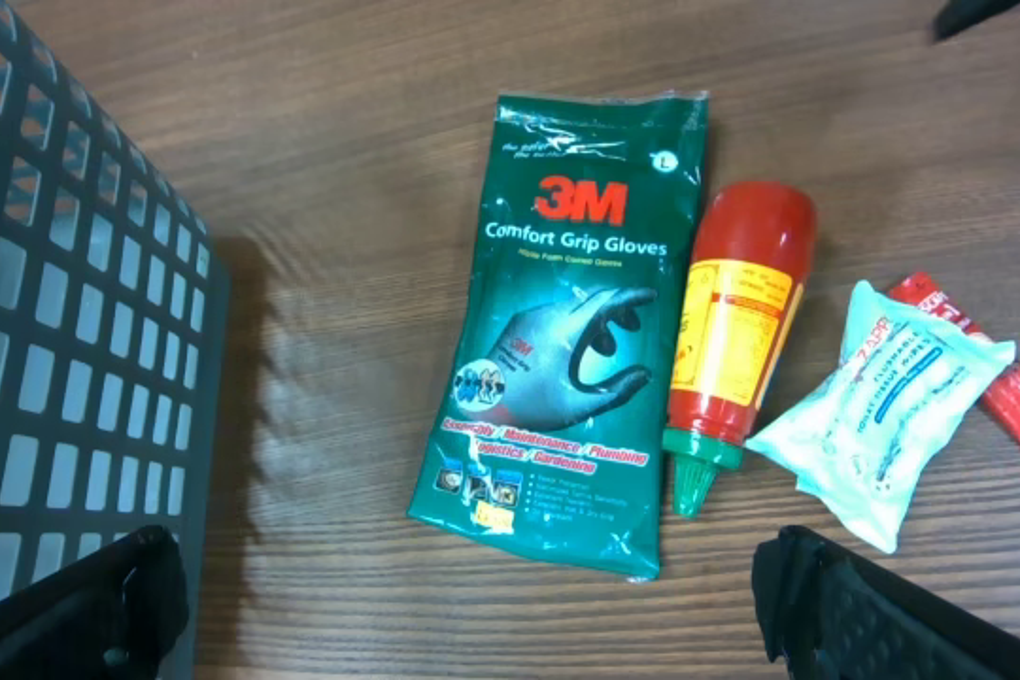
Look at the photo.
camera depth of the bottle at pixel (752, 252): 0.31 meters
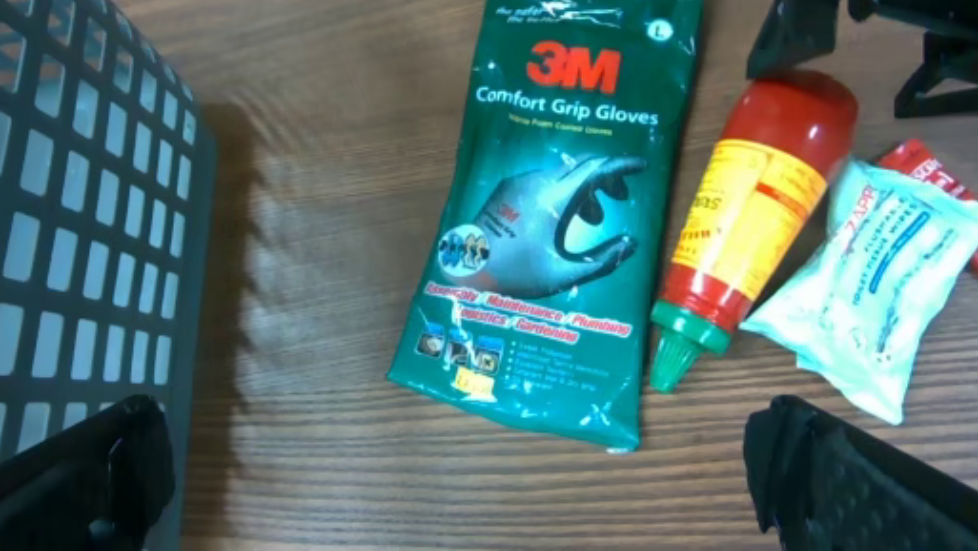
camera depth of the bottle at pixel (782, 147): 0.30 meters
